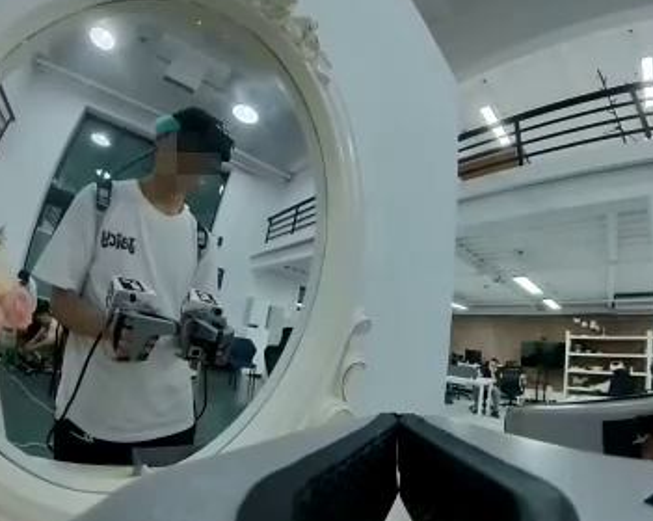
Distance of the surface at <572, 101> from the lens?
202.8 cm
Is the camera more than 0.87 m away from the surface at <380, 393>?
nope
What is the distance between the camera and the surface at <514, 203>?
216.8 cm
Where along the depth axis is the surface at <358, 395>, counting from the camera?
37.8 cm
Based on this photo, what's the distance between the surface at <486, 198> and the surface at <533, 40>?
243.5 cm
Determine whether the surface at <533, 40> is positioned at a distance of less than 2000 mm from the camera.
nope
